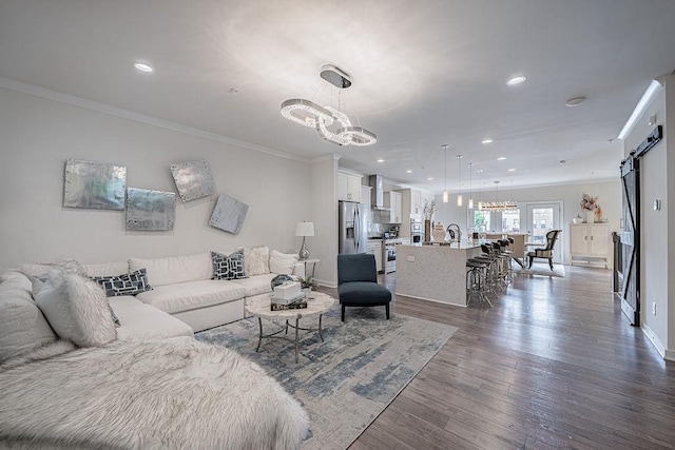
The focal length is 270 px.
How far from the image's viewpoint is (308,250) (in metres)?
5.84

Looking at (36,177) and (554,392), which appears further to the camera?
(36,177)

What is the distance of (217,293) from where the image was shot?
11.2ft

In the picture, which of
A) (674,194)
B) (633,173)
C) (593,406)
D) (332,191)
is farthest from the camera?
(332,191)

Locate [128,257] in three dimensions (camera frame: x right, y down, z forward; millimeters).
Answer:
(-2786, 435, 3570)

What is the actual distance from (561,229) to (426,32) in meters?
10.2

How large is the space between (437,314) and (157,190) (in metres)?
4.40

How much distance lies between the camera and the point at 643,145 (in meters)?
3.13

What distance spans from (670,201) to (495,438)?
9.41 feet

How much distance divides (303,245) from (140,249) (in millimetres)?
2602

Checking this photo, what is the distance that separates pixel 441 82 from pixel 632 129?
336 centimetres

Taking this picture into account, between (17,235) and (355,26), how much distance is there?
3.94 metres

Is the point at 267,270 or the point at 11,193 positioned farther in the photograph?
the point at 267,270

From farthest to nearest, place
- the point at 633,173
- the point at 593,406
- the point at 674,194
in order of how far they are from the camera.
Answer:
the point at 633,173 → the point at 674,194 → the point at 593,406

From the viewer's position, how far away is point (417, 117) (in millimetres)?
3660

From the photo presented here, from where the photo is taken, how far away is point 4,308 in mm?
1489

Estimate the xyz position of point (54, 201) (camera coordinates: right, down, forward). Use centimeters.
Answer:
(-321, -26, 304)

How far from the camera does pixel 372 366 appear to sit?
98.3 inches

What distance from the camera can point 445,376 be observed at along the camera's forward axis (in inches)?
92.2

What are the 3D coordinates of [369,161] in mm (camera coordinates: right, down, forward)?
(740, -1456, 6172)

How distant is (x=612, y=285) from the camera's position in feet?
18.4

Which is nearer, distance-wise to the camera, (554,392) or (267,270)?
(554,392)

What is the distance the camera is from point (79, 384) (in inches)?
53.1
